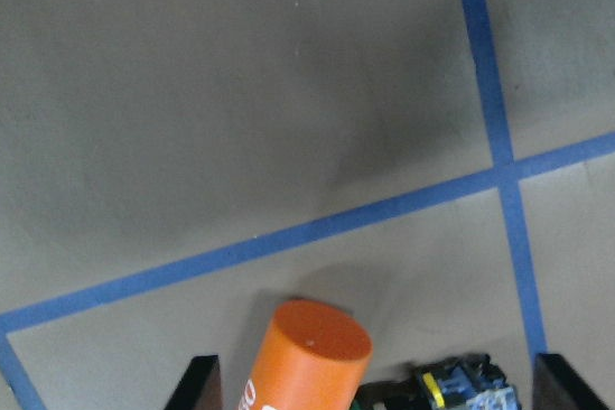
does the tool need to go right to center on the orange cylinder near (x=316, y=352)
no
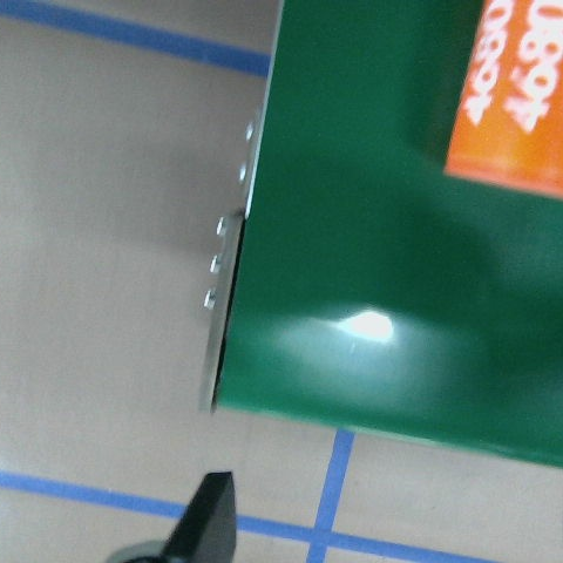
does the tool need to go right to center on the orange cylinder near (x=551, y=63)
yes
